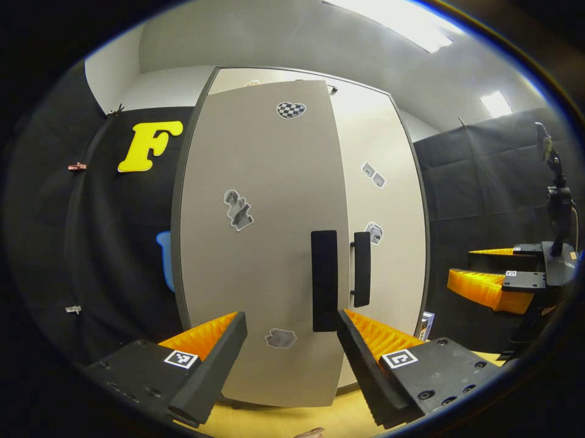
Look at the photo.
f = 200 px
### I'm trying to figure out if pixel [214, 362] or pixel [414, 117] is closer to the camera. Which?
A) pixel [214, 362]
B) pixel [414, 117]
A

### Is it pixel [331, 134] or pixel [434, 294] that's farther from the camera?
A) pixel [331, 134]
B) pixel [434, 294]
B

### How far back from the lens is pixel [270, 132]?
A) 6 cm
B) 10 cm
C) 28 cm
D) 17 cm
C

